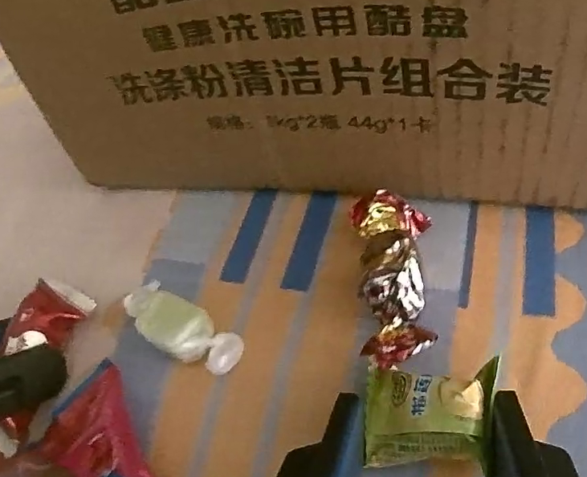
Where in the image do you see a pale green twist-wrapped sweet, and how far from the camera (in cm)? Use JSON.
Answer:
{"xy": [177, 334], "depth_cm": 14.6}

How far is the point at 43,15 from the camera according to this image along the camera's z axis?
0.439 feet

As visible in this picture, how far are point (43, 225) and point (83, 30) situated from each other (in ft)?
0.373

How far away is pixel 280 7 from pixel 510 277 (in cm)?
10.1

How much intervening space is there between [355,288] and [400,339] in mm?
33

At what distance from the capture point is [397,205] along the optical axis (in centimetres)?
15.1

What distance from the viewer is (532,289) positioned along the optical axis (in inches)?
5.24

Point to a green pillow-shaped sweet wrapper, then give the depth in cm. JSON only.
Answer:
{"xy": [425, 417], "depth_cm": 10.3}

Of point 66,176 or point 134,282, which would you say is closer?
point 134,282

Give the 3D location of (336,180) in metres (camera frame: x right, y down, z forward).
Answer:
(0.014, -0.019, 0.166)

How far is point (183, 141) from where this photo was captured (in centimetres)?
17.0

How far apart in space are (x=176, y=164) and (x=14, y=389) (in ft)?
0.320

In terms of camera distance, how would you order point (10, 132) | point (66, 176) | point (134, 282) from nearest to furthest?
point (134, 282), point (66, 176), point (10, 132)

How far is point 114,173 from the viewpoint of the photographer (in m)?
0.198

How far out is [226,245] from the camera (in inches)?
6.94

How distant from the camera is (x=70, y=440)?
13.2 cm

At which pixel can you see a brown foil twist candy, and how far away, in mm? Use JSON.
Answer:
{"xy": [389, 273], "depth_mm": 129}

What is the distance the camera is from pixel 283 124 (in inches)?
5.89

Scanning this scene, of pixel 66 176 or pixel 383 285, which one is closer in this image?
pixel 383 285

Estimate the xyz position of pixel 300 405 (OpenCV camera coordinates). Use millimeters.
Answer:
(1, 46, 134)
